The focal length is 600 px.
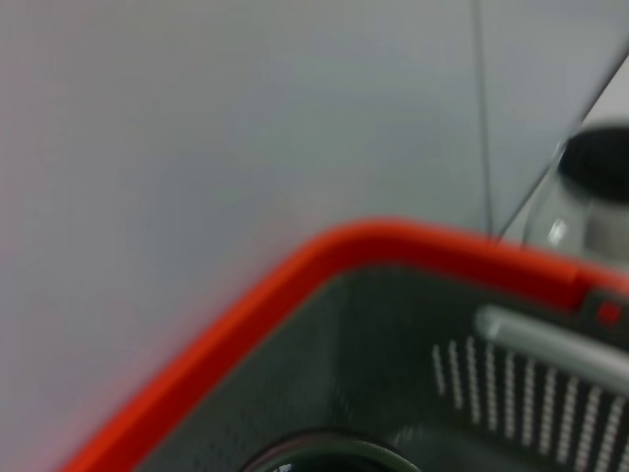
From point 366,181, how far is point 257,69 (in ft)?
0.36

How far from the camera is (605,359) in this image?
263 millimetres

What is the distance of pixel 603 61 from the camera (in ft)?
1.90

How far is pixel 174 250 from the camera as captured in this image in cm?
24.0

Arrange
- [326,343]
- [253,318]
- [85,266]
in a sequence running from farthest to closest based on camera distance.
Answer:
[326,343] → [253,318] → [85,266]

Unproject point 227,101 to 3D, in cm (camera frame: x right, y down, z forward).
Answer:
(-3.2, -5.5, 23.6)

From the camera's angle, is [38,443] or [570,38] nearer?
[38,443]

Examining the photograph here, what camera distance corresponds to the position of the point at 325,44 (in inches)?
10.59

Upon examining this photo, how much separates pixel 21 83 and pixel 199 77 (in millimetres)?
65

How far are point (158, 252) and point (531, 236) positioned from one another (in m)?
0.32

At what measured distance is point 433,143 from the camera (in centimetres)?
37.5

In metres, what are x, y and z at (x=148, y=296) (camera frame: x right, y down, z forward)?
(-0.063, 0.022, 0.237)

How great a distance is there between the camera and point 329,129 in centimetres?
29.1

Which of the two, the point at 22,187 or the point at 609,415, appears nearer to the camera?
the point at 22,187

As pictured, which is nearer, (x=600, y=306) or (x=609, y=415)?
(x=600, y=306)

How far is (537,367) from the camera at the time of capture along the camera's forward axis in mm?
298

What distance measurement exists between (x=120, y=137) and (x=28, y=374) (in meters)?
0.09

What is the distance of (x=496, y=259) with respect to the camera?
0.841ft

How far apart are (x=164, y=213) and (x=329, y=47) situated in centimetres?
10.9

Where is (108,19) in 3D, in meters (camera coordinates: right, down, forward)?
(-0.062, -0.069, 0.188)

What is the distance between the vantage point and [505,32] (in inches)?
15.88

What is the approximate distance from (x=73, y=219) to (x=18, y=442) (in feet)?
0.27

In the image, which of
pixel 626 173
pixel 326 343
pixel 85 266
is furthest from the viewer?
pixel 626 173
